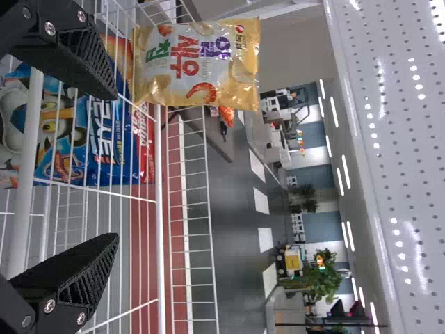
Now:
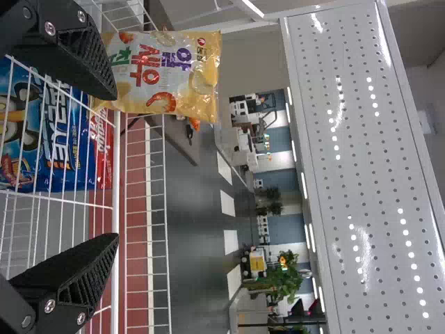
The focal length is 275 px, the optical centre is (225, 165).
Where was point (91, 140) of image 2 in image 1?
[134, 134]
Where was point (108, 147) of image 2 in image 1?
[150, 141]
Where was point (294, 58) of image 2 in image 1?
[339, 39]
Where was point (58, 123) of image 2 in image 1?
[104, 119]
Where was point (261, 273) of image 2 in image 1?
[297, 271]
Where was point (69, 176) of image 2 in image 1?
[115, 170]
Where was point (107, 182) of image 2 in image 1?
[150, 176]
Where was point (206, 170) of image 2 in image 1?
[239, 167]
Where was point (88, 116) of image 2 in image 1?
[130, 111]
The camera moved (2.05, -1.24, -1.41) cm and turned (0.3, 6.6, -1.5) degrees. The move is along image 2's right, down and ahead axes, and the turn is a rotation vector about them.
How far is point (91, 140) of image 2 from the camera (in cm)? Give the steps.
Match in image 1: (134, 134)
Lens distortion: small
With the camera's turn undone = (134, 134) rotated by (-0.3, -6.6, 1.5) degrees = (98, 131)
Shift in y = 131 − 140 = -9 px, too small to triangulate
Depth by eye ≈ 49.3 cm
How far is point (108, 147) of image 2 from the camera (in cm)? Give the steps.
Match in image 1: (150, 141)
Lens distortion: small
With the camera's turn undone = (150, 141) rotated by (-0.3, -6.6, 1.5) degrees = (115, 139)
Shift in y = 139 − 147 = -8 px, too small to triangulate
Depth by eye ≈ 52.0 cm
